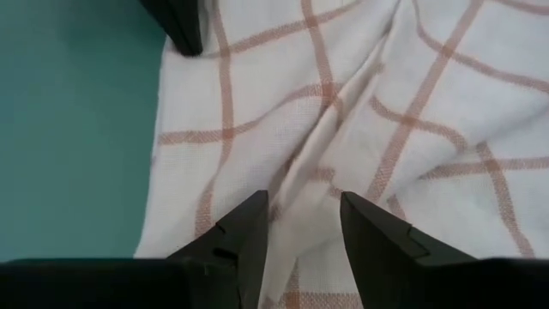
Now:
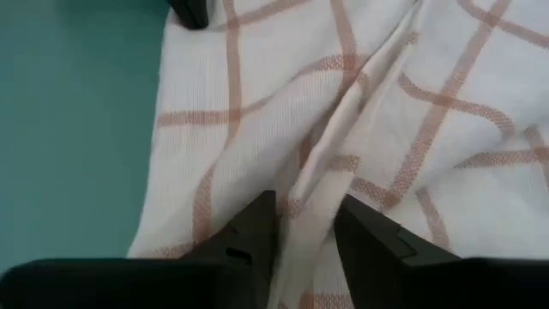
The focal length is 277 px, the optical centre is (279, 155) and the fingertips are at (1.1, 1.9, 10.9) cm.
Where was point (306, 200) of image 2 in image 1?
[288, 207]
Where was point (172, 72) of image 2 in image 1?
[171, 95]
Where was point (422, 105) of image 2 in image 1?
[390, 124]
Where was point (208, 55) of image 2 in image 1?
[202, 80]
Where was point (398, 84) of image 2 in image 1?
[370, 106]
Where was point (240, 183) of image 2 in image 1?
[234, 193]
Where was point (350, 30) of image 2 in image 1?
[327, 61]
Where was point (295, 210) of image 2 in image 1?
[278, 217]
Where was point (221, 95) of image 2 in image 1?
[216, 116]
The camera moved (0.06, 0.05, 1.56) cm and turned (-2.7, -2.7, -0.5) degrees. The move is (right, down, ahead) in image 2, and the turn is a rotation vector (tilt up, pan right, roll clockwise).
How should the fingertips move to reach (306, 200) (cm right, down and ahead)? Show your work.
Same point in image 1: (288, 207)
Lens distortion: small
With the camera's turn undone = (288, 207) rotated by (2.7, 2.7, 0.5) degrees = (301, 194)
Shift in y = 194 - 200 = -6 px, too small to triangulate
Depth: about 9.8 cm
Right of the camera = (x - centre x) * depth / focal length = (306 - 279) * 9.8 / 277 = 1.0 cm
Down from the camera = (y - centre y) * depth / focal length = (200 - 155) * 9.8 / 277 = 1.6 cm
Offset = (right, down, depth) - fingertips = (1.0, 1.6, 9.8) - (1.1, 1.9, 10.9) = (-0.1, -0.3, -1.1) cm
Between the fingers? yes
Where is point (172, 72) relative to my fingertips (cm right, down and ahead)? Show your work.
Same point in image 1: (171, 95)
Lens distortion: small
With the camera's turn undone = (171, 95) rotated by (2.7, 2.7, 0.5) degrees = (185, 81)
Shift in x = 185 - 172 = 13 px
Pixels from centre = 185 - 279 = -94 px
Depth = (focal length * move right - pixels from centre * move ahead) / shift = (277 * 0.06 - (-94) * 1.56) / 13 = (16.62 - (-146.64)) / 13 = 163.26 / 13 = 12.6 cm
Right of the camera = (x - centre x) * depth / focal length = (172 - 279) * 12.6 / 277 = -4.9 cm
Down from the camera = (y - centre y) * depth / focal length = (72 - 155) * 12.6 / 277 = -3.8 cm
Offset = (right, down, depth) - fingertips = (-4.9, -3.8, 12.6) - (1.1, 1.9, 10.9) = (-6.0, -5.7, 1.7) cm
Between the fingers? no
